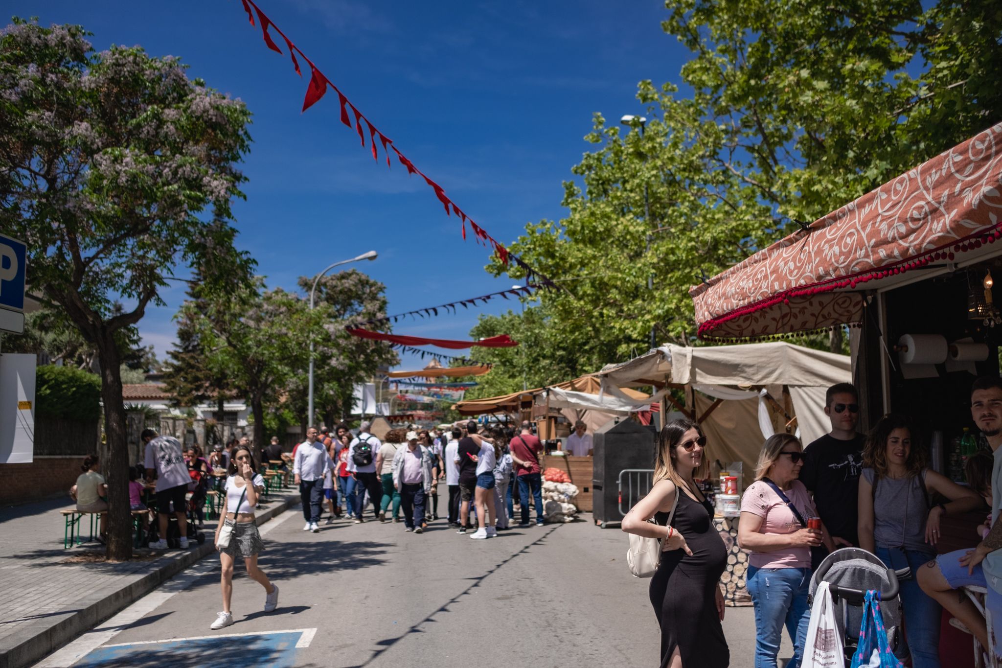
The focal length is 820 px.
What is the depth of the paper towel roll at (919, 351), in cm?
603.5
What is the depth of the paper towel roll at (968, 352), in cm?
613.7
